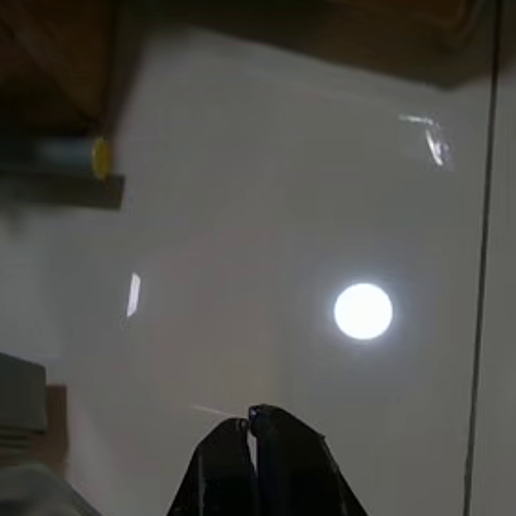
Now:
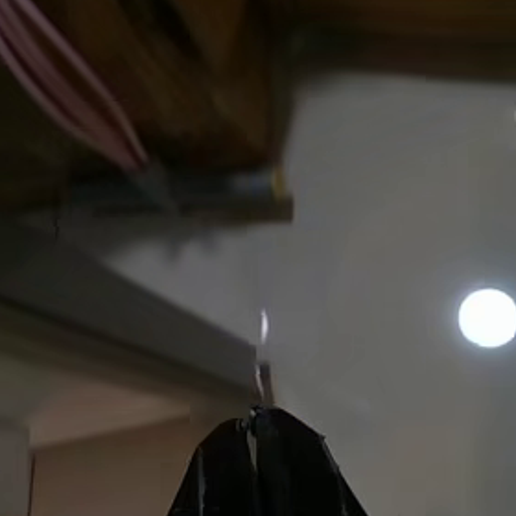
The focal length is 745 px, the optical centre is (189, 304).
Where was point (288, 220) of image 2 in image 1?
[115, 203]
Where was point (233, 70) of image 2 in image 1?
[53, 1]
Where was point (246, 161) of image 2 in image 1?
[69, 122]
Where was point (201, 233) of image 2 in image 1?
[6, 207]
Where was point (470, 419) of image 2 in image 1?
hidden
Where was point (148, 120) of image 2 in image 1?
out of view
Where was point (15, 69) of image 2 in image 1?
out of view
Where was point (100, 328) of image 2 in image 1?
out of view
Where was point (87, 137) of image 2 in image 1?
out of view
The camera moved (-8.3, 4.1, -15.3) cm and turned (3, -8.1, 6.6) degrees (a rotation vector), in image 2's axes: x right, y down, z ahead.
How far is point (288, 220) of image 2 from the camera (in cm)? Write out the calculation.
Same point in image 1: (115, 203)
Lens distortion: small
With the camera's turn undone = (115, 203) rotated by (-3, 8.1, -6.6) degrees = (212, 246)
Parallax in x = 212 − 288 = -76 px
Pixels from centre = 212 − 189 = 23 px
Depth = (focal length × move right − pixels from centre × move ahead) ÷ parallax = (745 × (-8.3) − 23 × (-15.3)) ÷ (-76) = (-6183.5 − (-351.9)) ÷ (-76) = -5831.6 ÷ (-76) = 76.7 cm
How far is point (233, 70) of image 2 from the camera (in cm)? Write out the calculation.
Same point in image 1: (53, 1)
Lens distortion: small
With the camera's turn undone = (53, 1) rotated by (-3, 8.1, -6.6) degrees = (131, 61)
Parallax in x = 131 − 233 = -102 px
Pixels from centre = 131 − 189 = -58 px
Depth = (focal length × move right − pixels from centre × move ahead) ÷ parallax = (745 × (-8.3) − (-58) × (-15.3)) ÷ (-102) = (-6183.5 − 887.4) ÷ (-102) = -7070.9 ÷ (-102) = 69.3 cm
